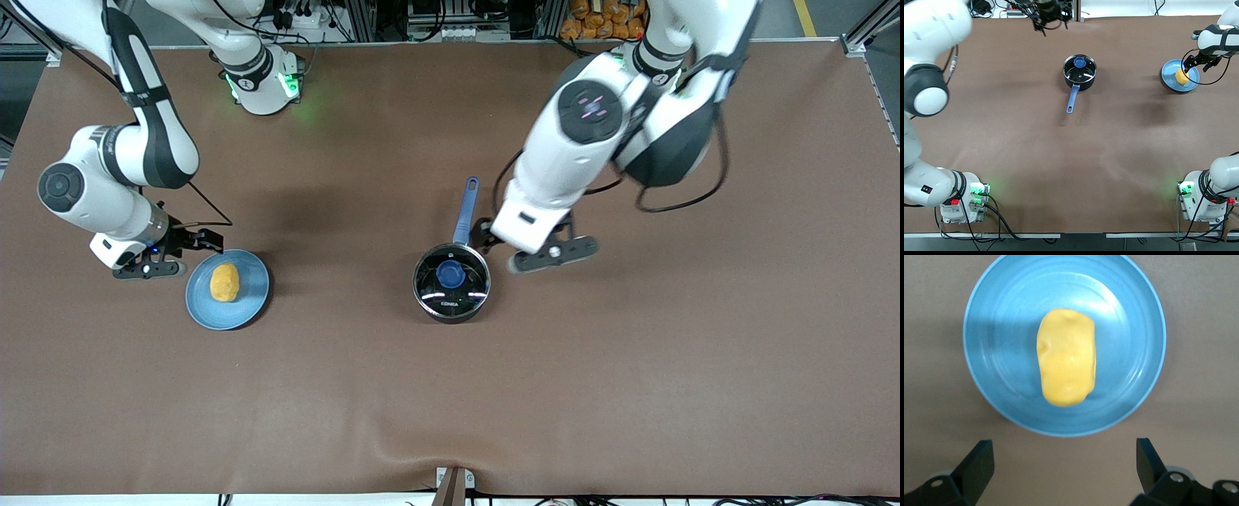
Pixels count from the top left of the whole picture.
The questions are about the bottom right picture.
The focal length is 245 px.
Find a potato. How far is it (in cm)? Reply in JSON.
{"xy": [1066, 357], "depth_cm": 20.9}
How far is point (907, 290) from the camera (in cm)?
25.4
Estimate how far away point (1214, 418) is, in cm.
26.9
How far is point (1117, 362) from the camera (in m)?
0.254
